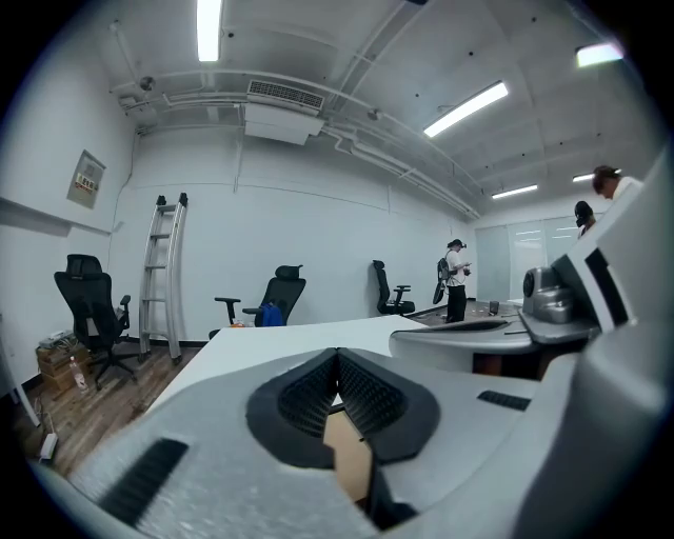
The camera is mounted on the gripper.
How far does pixel (x=377, y=252) sit from pixel (x=473, y=257) (metres)? 4.16
Does the camera see pixel (x=414, y=243) from a shorter distance than pixel (x=357, y=162)? Return a boolean. False
How far is pixel (x=473, y=257) from where the picture was taken (metres)? 4.35
How far is pixel (x=255, y=156) located from pixel (x=357, y=162) (metres)? 1.79
Could you estimate how far pixel (x=377, y=252) is from the camera (metres)? 2.79
What's the distance to pixel (x=255, y=156) from the camera position (metres)? 1.89
